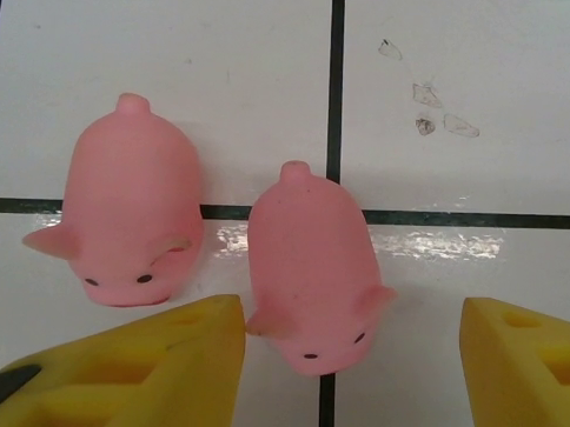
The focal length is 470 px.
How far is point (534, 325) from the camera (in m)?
0.078
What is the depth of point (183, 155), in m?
0.113
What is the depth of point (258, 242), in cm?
11.1
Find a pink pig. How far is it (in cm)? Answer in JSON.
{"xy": [128, 234], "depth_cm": 10.0}
